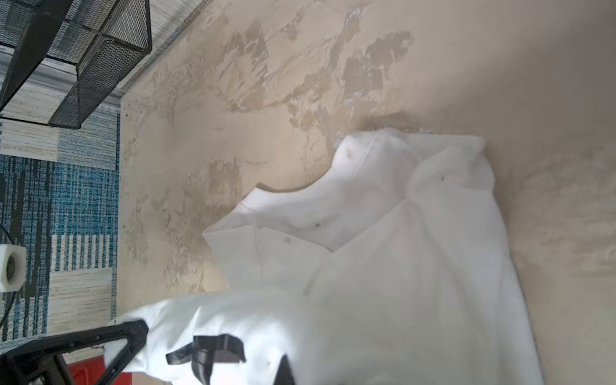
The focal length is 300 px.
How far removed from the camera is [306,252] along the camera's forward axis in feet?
0.86

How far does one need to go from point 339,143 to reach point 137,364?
234 mm

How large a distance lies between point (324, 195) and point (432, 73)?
117mm

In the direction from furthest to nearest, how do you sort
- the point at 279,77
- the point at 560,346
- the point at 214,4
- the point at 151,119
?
the point at 151,119 → the point at 214,4 → the point at 279,77 → the point at 560,346

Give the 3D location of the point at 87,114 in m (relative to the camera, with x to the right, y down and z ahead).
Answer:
(-0.380, -0.125, 0.499)

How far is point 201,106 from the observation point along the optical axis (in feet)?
1.37

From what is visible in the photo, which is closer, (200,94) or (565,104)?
(565,104)

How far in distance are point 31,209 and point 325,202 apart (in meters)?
0.64

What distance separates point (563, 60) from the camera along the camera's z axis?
168 mm

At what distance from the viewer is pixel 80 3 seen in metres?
0.45

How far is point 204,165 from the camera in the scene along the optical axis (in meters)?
0.40

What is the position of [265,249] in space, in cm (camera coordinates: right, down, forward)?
(-4.3, 5.4, 29.0)

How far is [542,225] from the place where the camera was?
16.6cm

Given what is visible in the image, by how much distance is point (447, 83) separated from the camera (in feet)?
0.67

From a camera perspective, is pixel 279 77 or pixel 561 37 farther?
pixel 279 77

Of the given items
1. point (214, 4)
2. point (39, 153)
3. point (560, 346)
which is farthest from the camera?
point (39, 153)

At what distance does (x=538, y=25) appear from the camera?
17.6cm

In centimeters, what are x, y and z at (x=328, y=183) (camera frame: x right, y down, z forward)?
(1.7, -0.7, 25.3)

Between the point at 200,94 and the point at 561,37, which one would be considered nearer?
the point at 561,37

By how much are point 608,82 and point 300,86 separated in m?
0.21

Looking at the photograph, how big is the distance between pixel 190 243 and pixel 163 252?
0.09m

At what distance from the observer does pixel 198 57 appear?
0.43 m

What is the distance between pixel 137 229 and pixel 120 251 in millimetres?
95
